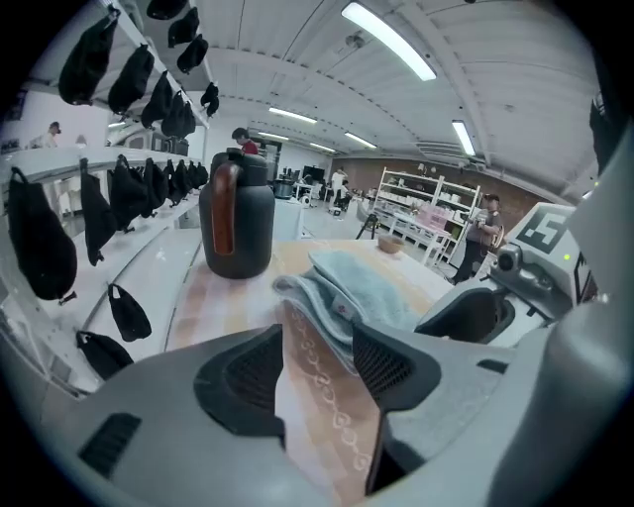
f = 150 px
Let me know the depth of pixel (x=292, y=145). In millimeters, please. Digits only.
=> 5100
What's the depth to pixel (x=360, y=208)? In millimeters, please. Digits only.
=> 2314
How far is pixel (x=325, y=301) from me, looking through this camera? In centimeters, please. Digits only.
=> 17.6
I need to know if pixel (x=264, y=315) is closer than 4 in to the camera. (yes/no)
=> No.
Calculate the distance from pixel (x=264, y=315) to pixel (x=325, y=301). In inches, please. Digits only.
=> 3.9
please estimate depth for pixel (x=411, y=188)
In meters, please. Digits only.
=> 3.810
